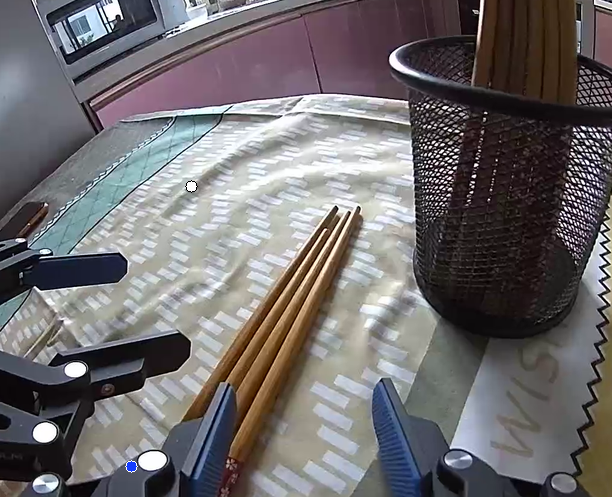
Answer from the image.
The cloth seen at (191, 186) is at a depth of twenty-seven centimetres.
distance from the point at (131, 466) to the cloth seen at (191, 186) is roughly twenty-three centimetres
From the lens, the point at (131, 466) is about seven centimetres away.
